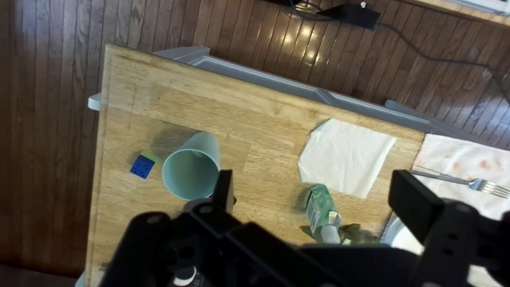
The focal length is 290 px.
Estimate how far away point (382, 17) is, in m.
1.354
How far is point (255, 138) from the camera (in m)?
0.567
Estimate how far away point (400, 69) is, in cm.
144.0
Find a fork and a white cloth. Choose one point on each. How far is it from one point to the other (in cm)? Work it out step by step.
Fork: at (479, 184), depth ≈ 59.6 cm
White cloth: at (346, 150), depth ≈ 58.2 cm
Gap in the image plane ≈ 28.4 cm
Depth gap = 59.6 - 58.2 = 1.4 cm
Distance = √(gap in the image plane² + depth gap²) = √(28.4² + 1.4²) = 28.4 cm
